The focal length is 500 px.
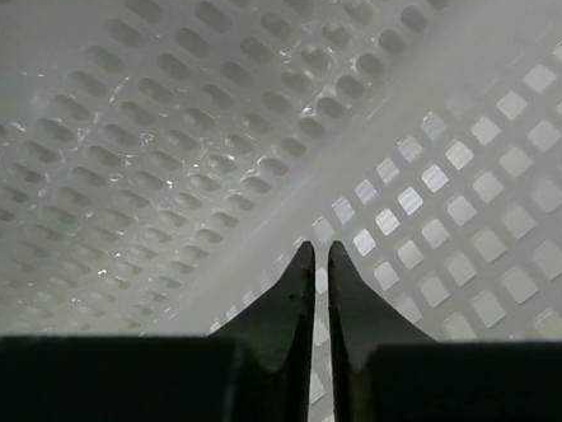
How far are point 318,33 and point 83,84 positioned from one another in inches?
2.74

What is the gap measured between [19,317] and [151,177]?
0.279 ft

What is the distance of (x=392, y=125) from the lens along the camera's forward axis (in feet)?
0.554

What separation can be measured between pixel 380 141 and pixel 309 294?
85mm

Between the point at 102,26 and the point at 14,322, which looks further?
the point at 14,322

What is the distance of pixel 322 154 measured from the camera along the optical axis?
17.2 centimetres

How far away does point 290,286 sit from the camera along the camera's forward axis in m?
0.107

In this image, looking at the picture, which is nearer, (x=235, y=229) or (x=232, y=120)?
(x=232, y=120)

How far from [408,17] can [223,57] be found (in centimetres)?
5.7

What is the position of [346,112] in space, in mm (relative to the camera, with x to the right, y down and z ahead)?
(22, -33, 163)

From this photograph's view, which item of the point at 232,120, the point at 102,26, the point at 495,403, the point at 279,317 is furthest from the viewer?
the point at 232,120

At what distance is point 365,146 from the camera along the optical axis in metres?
0.173

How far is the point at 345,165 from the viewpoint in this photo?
177 millimetres

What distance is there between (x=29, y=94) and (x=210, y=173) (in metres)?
0.057

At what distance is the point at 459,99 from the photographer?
0.545 feet

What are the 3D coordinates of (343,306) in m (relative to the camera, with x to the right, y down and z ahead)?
(0.012, 0.018, 0.094)

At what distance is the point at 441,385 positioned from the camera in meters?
0.032

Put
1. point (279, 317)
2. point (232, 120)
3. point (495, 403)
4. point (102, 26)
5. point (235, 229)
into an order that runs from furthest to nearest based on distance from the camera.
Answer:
1. point (235, 229)
2. point (232, 120)
3. point (102, 26)
4. point (279, 317)
5. point (495, 403)

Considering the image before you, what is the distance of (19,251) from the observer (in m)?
0.180

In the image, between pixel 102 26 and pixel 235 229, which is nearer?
pixel 102 26

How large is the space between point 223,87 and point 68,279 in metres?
0.097

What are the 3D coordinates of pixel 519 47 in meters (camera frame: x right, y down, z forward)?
(0.079, -0.055, 0.156)

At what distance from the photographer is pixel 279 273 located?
18.8cm
